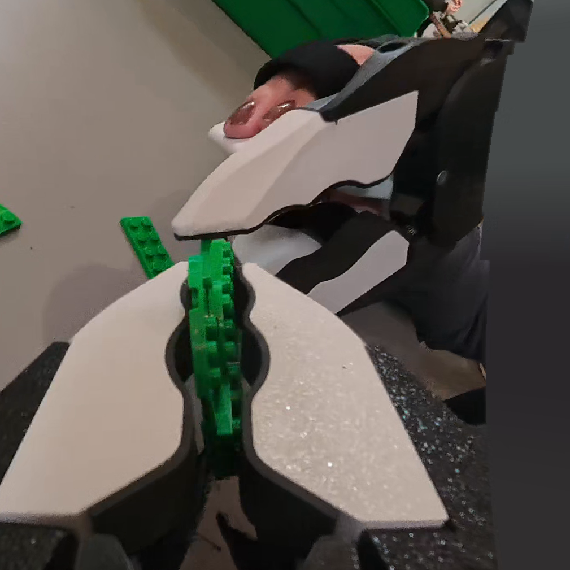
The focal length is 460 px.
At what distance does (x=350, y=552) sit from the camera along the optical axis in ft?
0.195

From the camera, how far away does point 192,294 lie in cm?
10.4

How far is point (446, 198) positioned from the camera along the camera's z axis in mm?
196

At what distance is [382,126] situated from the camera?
160 mm

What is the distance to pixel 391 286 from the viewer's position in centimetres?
20.7

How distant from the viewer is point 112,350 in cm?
8.7

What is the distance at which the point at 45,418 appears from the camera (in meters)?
0.071

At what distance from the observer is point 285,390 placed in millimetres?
84
